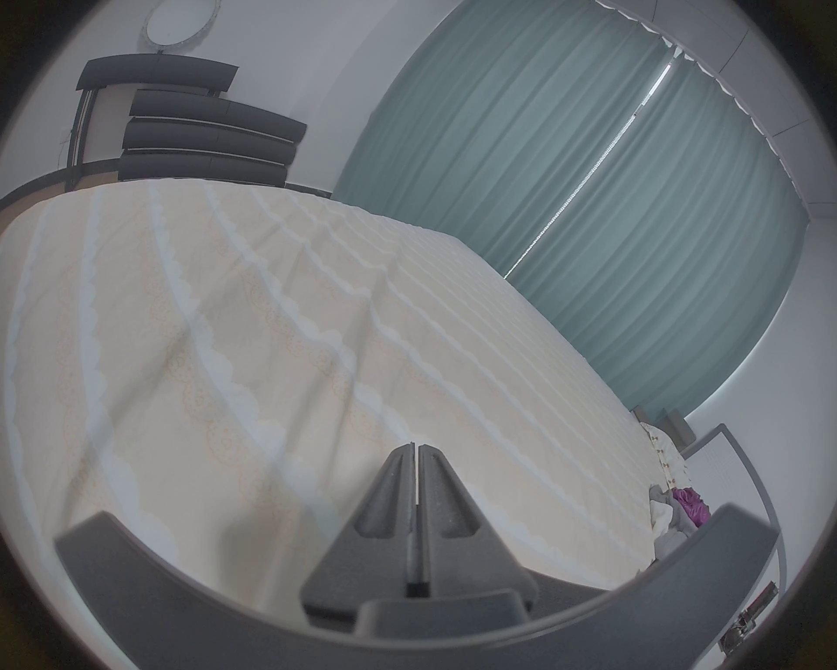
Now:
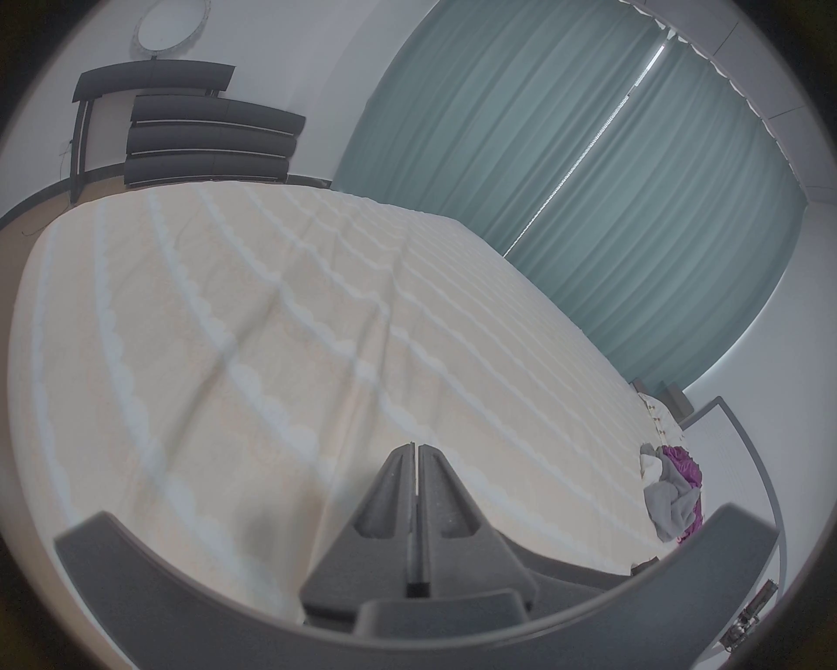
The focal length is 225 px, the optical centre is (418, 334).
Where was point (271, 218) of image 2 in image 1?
[223, 221]
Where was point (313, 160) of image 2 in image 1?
[313, 170]
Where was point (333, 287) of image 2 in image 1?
[277, 319]
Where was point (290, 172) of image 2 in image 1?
[289, 180]
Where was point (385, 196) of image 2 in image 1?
[383, 210]
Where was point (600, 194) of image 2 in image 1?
[605, 216]
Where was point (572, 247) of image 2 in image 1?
[575, 270]
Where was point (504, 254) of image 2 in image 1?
[504, 276]
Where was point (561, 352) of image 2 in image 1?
[570, 390]
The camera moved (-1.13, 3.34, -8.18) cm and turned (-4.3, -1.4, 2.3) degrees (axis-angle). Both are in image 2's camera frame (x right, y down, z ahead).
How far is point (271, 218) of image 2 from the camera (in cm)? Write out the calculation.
Same point in image 1: (223, 221)
Lens distortion: too large to triangulate
Depth by eye ≈ 26.8 cm
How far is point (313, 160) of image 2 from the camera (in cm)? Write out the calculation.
Same point in image 1: (313, 170)
Lens distortion: too large to triangulate
Depth by eye ≈ 142.9 cm
